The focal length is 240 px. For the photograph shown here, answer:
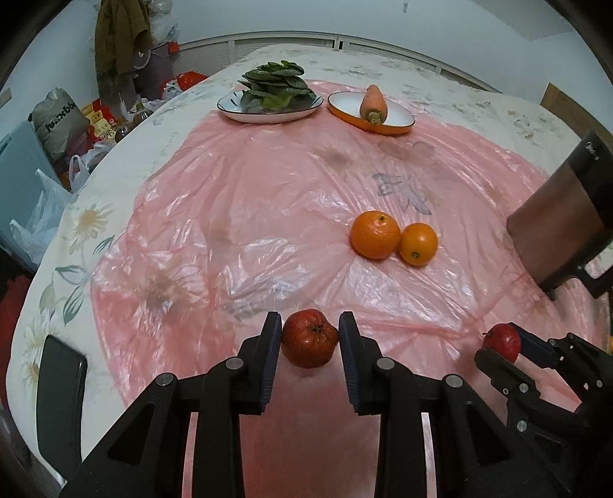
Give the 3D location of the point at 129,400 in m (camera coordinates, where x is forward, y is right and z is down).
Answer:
(0.115, -0.136, 0.108)

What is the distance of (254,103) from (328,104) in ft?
0.446

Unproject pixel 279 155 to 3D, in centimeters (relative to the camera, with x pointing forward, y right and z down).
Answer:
(26.3, -3.5, -12.4)

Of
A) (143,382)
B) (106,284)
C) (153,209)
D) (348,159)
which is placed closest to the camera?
(143,382)

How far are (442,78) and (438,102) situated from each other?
65.2cm

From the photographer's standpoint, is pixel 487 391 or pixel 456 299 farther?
pixel 456 299

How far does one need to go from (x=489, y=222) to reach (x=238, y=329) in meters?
0.328

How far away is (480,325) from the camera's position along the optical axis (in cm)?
16.8

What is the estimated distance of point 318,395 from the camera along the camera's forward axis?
0.456 feet

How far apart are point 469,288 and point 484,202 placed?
6.85 inches

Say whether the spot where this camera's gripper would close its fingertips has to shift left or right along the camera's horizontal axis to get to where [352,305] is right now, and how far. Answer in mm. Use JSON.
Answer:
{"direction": "right", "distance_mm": 35}

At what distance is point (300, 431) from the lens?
12.3 centimetres

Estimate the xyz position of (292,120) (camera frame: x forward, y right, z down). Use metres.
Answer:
(0.326, -0.025, -0.218)

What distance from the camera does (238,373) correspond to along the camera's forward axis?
0.237ft

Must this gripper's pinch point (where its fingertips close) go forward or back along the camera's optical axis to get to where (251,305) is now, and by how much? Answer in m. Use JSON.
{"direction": "forward", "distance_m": 0.040}

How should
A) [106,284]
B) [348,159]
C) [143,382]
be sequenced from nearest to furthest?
[143,382] < [106,284] < [348,159]

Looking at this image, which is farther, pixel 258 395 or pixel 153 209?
pixel 153 209

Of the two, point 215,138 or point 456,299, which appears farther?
point 215,138

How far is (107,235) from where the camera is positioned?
19.0 cm

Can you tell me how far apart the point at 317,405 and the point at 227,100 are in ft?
1.639

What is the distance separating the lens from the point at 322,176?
249 millimetres

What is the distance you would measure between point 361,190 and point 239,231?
136mm

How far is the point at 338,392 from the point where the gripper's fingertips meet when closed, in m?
0.062

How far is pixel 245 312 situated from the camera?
0.167 meters

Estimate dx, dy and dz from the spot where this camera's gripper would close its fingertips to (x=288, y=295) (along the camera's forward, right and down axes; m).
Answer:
(0.049, -0.014, -0.006)

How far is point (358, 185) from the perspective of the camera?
24.9 centimetres

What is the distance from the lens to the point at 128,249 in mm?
180
